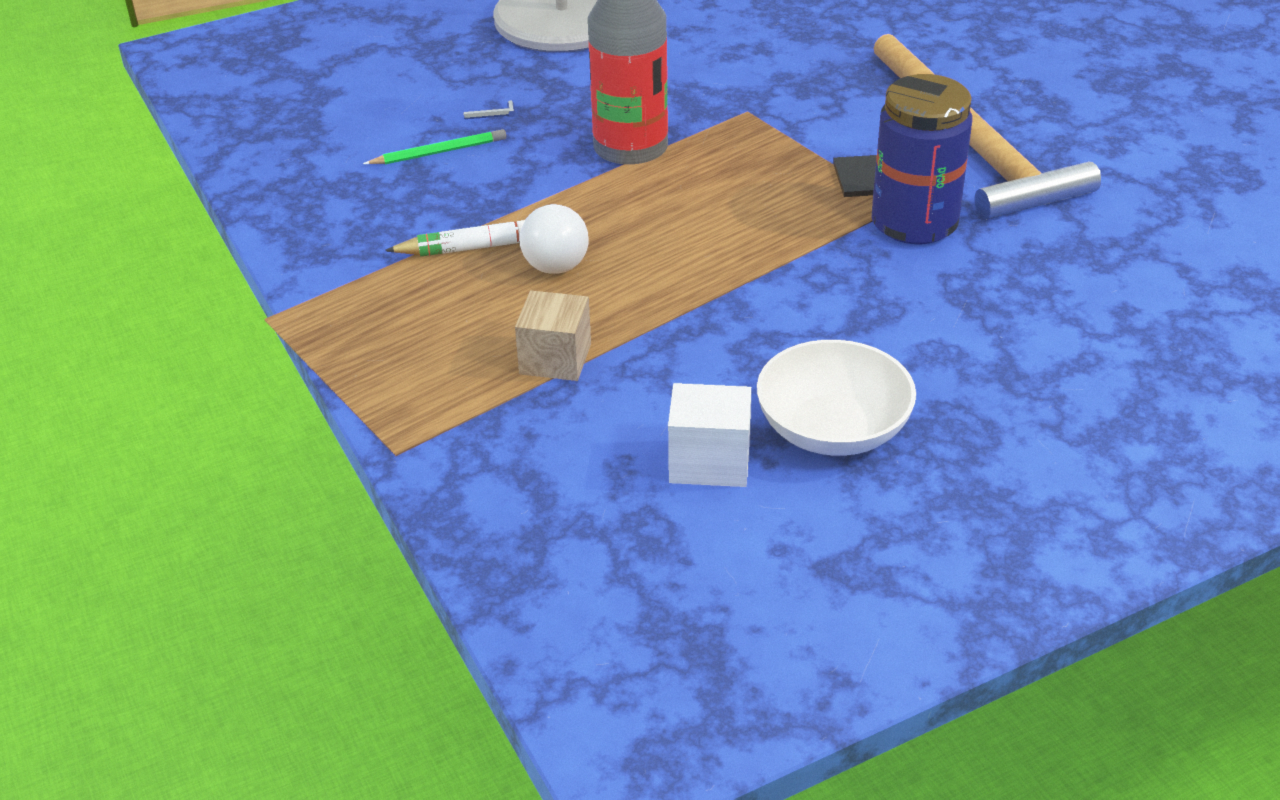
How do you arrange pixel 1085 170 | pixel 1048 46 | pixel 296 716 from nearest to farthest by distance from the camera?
pixel 1085 170
pixel 1048 46
pixel 296 716

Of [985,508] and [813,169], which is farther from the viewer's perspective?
[813,169]

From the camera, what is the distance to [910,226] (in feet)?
4.379

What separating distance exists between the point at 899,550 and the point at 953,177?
37.1 centimetres

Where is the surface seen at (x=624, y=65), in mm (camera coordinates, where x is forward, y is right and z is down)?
(1390, -13, -291)

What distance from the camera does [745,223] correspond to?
1.381 meters

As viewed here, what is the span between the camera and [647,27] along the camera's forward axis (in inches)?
54.14

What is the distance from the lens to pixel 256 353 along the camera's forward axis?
2.281 m

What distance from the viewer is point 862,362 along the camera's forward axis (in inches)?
47.25

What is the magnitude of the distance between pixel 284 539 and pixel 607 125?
32.11 inches

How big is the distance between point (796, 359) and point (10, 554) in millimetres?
1217

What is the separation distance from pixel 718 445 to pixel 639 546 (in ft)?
0.294

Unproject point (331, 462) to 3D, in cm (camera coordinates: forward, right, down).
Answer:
(210.4, -40.6, 8.2)

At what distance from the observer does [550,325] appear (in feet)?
3.948

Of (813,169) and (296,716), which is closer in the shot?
(813,169)

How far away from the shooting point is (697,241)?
4.469 feet

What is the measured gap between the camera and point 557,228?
1.292m

